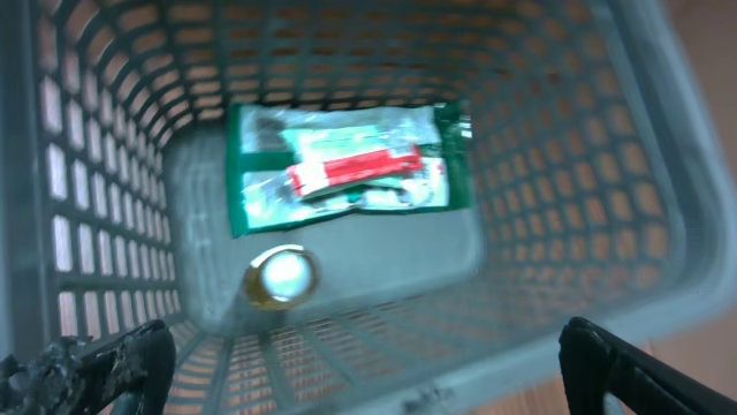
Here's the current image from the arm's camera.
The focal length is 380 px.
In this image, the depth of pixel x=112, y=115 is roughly 10.1 in.
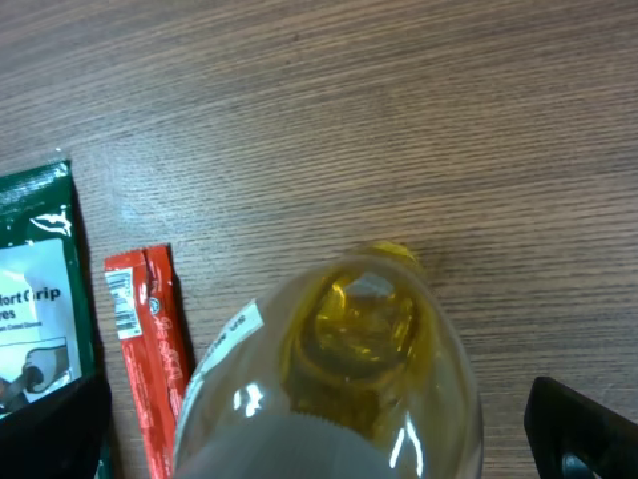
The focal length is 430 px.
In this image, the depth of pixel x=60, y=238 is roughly 8.4 in.
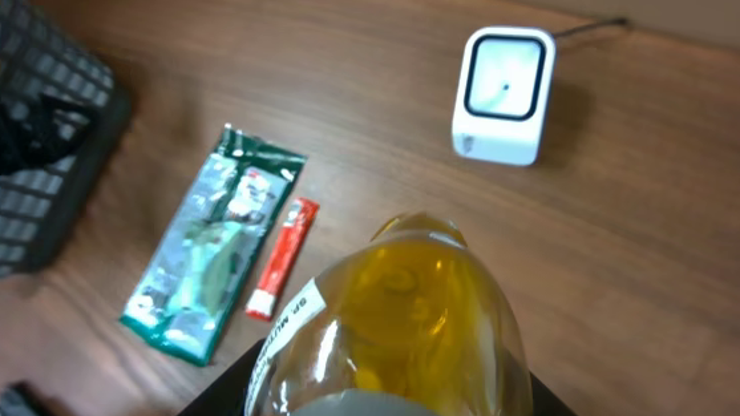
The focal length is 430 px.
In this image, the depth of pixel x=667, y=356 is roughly 15.2 in.
